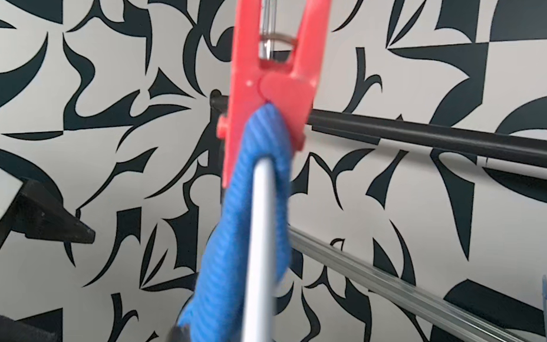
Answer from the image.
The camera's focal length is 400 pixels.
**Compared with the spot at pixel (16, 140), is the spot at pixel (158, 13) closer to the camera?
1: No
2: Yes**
1

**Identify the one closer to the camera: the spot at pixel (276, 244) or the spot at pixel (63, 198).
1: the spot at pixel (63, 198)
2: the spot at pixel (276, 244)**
2

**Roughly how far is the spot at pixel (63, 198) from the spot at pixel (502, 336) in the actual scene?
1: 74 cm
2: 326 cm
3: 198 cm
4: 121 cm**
1

